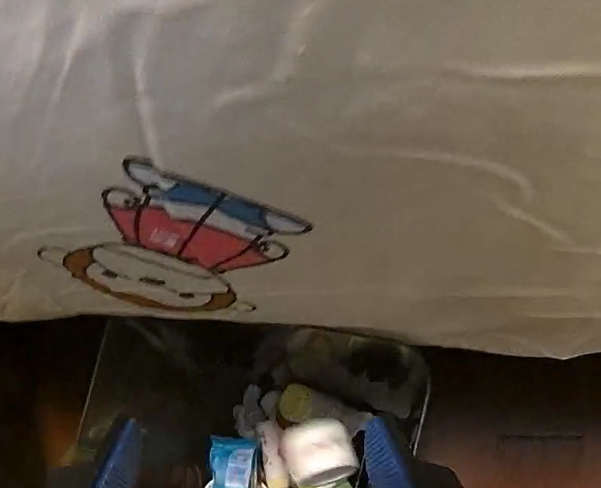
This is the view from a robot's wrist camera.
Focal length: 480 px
Question: I'm checking: pixel (182, 199) further than 23 cm from the camera?
Answer: Nope

Question: How far off is pixel (523, 272) from whoever took this picture? Answer in a sentence.
Answer: The camera is 12 cm from pixel (523, 272).

Question: How much extra distance from the camera does pixel (15, 355) have compared with pixel (346, 73)? Tell me briefly.
Answer: About 43 cm.

Question: For my depth test, please say which of pixel (260, 345) and pixel (175, 64) is the farther object. Tell me briefly.
Answer: Farther: pixel (260, 345)

Question: How long would a straight line from pixel (124, 5) to pixel (15, 355) be? Answer in a sentence.
Answer: They're about 57 cm apart.

Question: Give the depth of pixel (124, 5) relative to the camera. Answer in a sentence.
Answer: I'd estimate 7 cm.

Question: From pixel (260, 345), how far is pixel (182, 199)? Tell me briefly.
Answer: Around 31 cm, point to point.

